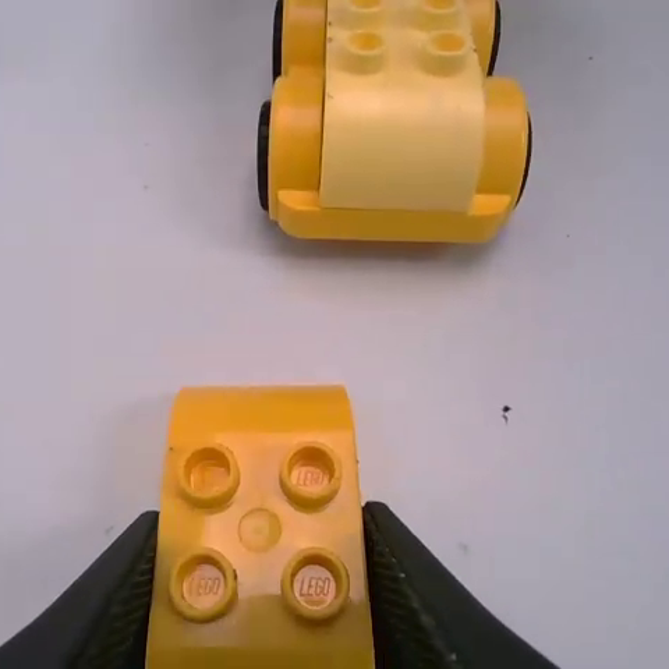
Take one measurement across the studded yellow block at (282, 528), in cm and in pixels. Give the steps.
Physical span ≈ 3.1 cm
Edges: (159, 528), (361, 528)
Span in pixels = 361 − 159 = 202 px
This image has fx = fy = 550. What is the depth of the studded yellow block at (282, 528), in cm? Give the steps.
Distance from the camera = focal length × physical span ÷ span in pixels = 550 × 3.1 ÷ 202 = 8.4 cm
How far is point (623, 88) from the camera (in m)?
0.17
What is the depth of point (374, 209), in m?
0.12
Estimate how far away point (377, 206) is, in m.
0.12
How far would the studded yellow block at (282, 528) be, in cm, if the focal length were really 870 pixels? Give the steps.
Distance from the camera = focal length × physical span ÷ span in pixels = 870 × 3.1 ÷ 202 = 13.4 cm
